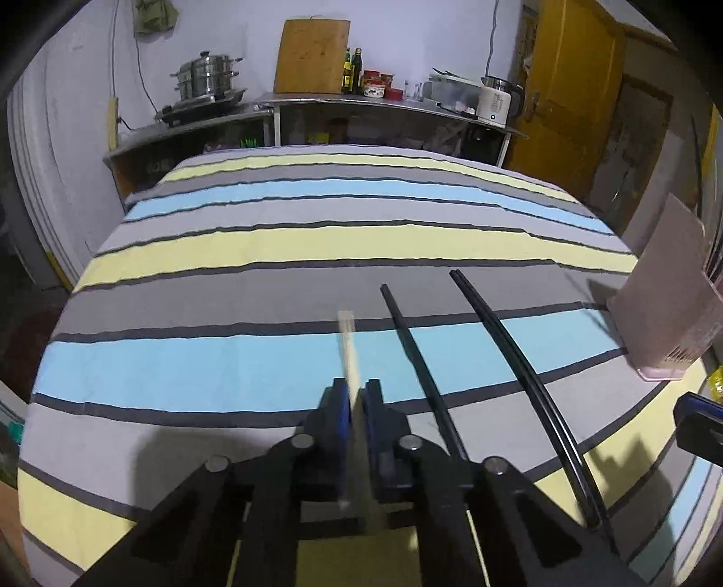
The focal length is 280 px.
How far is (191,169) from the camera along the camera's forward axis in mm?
299

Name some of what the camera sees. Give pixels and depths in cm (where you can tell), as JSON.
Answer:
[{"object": "steamer pot", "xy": [206, 77]}, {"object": "yellow door", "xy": [570, 90]}, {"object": "pink basket", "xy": [669, 289]}, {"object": "pale cream chopstick", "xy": [349, 350], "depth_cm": 14.0}, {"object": "steel counter", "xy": [384, 102], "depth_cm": 85.2}, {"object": "striped cloth", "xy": [316, 244], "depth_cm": 19.4}]

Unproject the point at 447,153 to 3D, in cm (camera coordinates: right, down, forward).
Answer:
(48.0, -87.3, 125.3)

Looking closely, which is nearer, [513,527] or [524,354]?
[513,527]

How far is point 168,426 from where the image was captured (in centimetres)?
10.1

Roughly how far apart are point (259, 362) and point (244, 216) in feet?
0.48

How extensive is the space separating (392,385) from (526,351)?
0.298ft

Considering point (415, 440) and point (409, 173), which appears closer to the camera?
point (415, 440)

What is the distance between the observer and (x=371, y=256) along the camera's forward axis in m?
0.19

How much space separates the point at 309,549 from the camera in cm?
7.8

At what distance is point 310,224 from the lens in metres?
0.21

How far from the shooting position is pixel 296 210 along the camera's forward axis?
22.6cm

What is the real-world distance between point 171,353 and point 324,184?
0.721 ft

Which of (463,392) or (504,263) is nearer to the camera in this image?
(463,392)

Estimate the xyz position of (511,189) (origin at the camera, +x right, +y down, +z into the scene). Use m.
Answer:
(0.234, -0.192, 0.343)

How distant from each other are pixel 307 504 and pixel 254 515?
51 millimetres

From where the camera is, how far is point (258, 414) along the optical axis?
113 mm

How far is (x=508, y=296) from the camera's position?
0.584 ft
